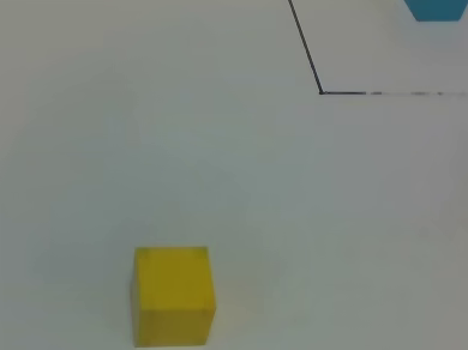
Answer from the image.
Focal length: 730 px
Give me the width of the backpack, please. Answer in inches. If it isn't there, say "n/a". n/a
Can the camera see the single yellow cube right now? Reply YES or NO. YES
